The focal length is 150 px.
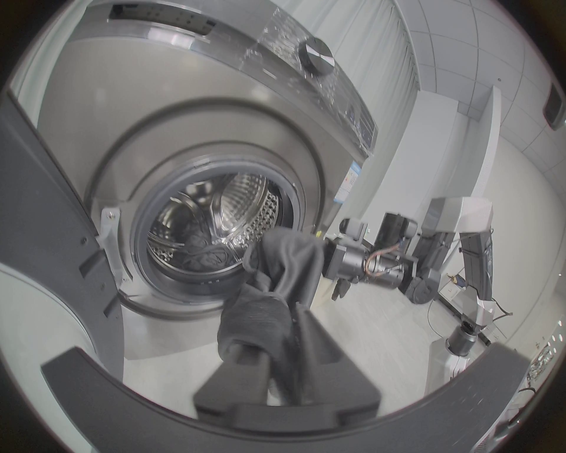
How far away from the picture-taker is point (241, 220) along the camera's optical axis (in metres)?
0.619

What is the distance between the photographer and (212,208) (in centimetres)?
50.1

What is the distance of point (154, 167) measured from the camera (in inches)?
5.26

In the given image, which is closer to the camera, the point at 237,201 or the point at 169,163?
the point at 169,163

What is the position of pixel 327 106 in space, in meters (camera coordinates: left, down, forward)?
(-0.070, -0.188, 0.198)

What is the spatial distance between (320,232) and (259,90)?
1.194ft

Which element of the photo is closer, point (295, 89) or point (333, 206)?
point (295, 89)

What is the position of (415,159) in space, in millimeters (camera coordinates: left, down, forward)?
(-2023, -1010, 1751)

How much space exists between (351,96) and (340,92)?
4.5cm

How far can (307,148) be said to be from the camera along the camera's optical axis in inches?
9.70

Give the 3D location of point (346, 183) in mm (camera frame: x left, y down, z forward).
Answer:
(-163, -110, 367)

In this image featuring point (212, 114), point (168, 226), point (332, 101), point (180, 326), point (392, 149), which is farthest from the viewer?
point (392, 149)

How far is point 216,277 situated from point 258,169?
1.003 feet

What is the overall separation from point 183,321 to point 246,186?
475 mm

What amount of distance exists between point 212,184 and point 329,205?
1.191ft

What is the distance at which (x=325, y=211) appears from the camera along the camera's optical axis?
0.379m

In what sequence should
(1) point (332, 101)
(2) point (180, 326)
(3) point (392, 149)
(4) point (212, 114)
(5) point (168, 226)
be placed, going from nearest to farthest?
(4) point (212, 114)
(1) point (332, 101)
(2) point (180, 326)
(5) point (168, 226)
(3) point (392, 149)

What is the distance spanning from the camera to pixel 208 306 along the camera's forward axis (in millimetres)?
341

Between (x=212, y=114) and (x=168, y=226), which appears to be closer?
(x=212, y=114)

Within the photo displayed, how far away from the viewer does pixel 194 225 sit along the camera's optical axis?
54.2 cm

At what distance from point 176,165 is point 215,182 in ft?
1.105

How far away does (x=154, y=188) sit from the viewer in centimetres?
14.1

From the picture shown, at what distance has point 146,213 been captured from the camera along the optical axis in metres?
0.147
